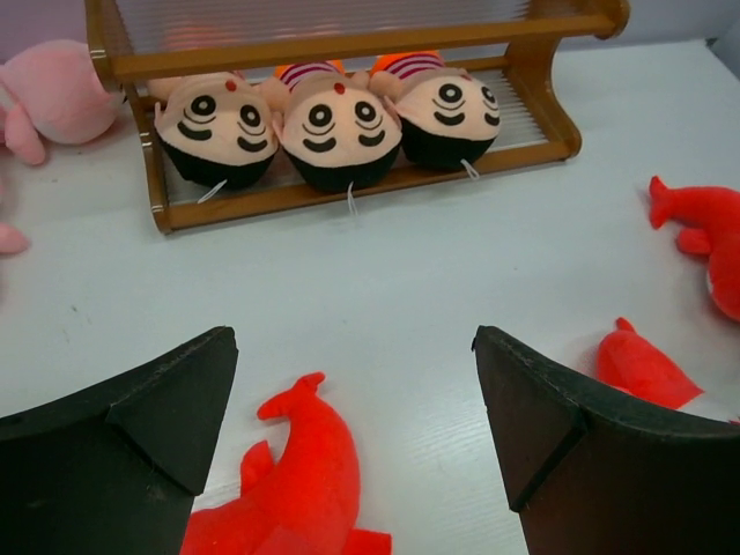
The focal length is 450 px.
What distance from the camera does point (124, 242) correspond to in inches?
17.46

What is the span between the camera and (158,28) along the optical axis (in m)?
0.447

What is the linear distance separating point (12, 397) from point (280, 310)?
22.6 cm

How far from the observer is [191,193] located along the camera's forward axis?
0.473 metres

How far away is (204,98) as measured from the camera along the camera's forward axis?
0.400m

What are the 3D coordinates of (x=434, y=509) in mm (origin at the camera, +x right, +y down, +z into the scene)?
(49, 181, 361)

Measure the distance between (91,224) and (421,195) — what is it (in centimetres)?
34.6

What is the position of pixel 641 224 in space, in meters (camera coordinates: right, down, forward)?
(0.320, -0.071, 0.536)

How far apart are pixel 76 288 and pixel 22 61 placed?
0.761 ft

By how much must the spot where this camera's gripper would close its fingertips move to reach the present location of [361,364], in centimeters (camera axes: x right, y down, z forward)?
(-0.5, 5.7, 26.3)

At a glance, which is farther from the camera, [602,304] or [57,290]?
[602,304]

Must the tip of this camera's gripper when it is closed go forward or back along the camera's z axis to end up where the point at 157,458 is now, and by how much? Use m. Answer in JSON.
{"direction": "back", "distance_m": 0.053}

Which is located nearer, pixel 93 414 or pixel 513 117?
pixel 93 414

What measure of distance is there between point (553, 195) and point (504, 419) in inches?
18.89

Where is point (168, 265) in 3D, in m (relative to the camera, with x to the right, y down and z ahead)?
(-0.199, -0.018, 0.437)

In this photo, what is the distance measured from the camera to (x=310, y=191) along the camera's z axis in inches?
18.72

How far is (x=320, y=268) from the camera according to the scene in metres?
0.456

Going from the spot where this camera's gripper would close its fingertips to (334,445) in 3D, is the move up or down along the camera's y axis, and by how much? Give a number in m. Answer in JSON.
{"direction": "down", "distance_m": 0.102}

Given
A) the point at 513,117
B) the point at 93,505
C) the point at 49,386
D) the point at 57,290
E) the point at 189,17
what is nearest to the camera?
the point at 93,505

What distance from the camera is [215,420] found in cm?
13.2

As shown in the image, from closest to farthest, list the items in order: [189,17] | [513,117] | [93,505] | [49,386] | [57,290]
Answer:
[93,505] < [49,386] < [57,290] < [189,17] < [513,117]

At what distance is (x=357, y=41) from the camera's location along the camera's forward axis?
15.35 inches

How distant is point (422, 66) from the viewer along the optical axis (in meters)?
0.483

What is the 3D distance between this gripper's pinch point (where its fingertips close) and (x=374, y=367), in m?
0.269

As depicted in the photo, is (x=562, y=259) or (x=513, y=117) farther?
(x=513, y=117)

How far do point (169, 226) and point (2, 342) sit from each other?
0.169 m
